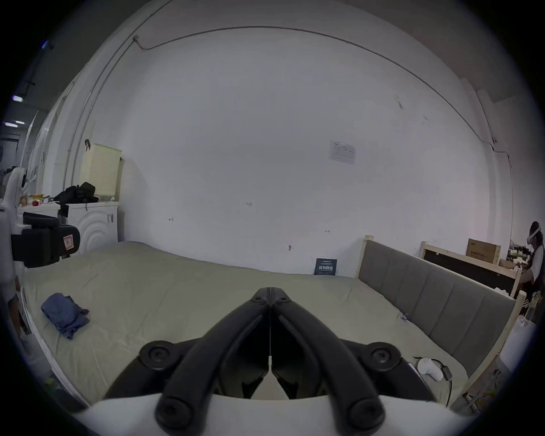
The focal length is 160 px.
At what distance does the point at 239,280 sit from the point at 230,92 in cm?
146.1

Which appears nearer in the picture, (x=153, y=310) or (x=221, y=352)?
(x=221, y=352)

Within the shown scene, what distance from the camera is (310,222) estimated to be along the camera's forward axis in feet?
3.839

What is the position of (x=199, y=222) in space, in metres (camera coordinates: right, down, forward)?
(-0.557, 0.028, 1.149)

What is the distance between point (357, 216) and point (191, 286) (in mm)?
1241

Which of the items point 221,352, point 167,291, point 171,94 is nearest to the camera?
point 221,352

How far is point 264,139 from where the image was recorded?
1.118 m

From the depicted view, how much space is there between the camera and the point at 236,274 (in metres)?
0.984

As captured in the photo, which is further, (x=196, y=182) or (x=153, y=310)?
(x=196, y=182)

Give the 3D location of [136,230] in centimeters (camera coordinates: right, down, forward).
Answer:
(-124.9, 11.2, 114.3)

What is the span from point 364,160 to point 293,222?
2.590 ft

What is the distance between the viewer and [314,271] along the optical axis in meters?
1.193

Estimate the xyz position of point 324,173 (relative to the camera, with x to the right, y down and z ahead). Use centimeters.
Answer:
(39.5, -33.7, 114.8)

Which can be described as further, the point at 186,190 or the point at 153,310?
the point at 186,190

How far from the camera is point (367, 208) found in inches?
46.05

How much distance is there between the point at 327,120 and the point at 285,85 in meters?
0.486

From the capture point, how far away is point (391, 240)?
3.908 feet

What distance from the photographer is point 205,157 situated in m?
1.115

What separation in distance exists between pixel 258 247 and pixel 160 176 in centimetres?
101.2

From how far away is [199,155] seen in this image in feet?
3.650

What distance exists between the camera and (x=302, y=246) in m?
1.180

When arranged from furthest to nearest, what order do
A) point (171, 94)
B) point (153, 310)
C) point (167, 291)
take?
point (171, 94)
point (167, 291)
point (153, 310)

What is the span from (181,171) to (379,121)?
1812 millimetres
